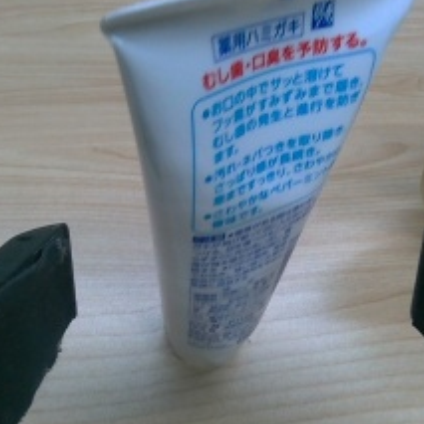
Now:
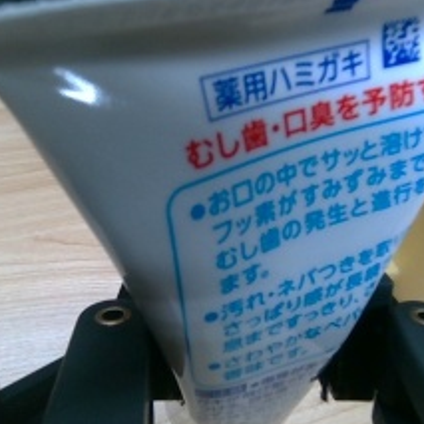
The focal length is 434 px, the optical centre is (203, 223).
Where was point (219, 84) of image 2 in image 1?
moved
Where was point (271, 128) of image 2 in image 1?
moved
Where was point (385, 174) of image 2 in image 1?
moved
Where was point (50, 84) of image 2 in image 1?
moved
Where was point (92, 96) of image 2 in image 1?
moved
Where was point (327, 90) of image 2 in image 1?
moved
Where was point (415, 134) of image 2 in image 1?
moved
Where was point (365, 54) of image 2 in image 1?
moved
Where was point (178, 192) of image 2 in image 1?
moved
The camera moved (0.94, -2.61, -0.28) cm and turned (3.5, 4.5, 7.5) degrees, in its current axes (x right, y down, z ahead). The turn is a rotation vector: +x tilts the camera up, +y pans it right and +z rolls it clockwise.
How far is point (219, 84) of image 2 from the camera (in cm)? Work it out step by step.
In image 1: it moved, so can't triangulate
Depth ≈ 4.2 cm
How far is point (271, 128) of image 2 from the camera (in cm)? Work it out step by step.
In image 1: it moved, so can't triangulate
Depth ≈ 4.6 cm
